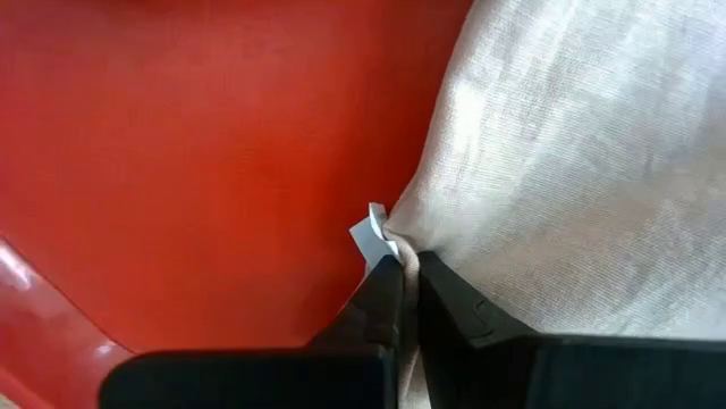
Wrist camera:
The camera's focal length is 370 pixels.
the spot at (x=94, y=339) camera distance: 11.4 cm.
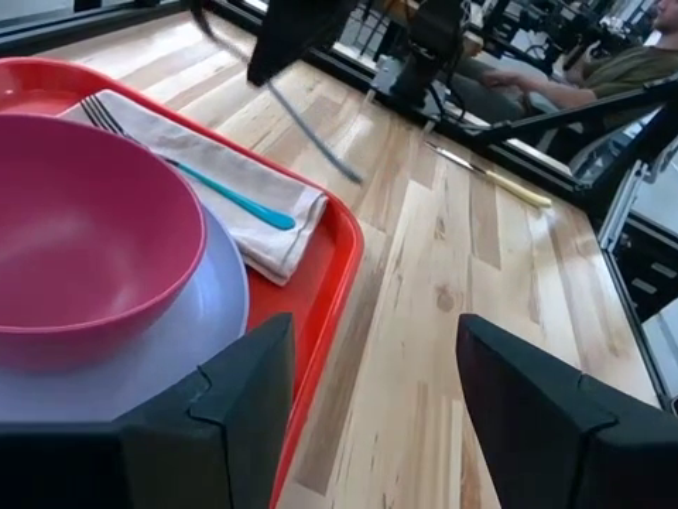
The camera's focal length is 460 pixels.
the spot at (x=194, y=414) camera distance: 6.1 cm.
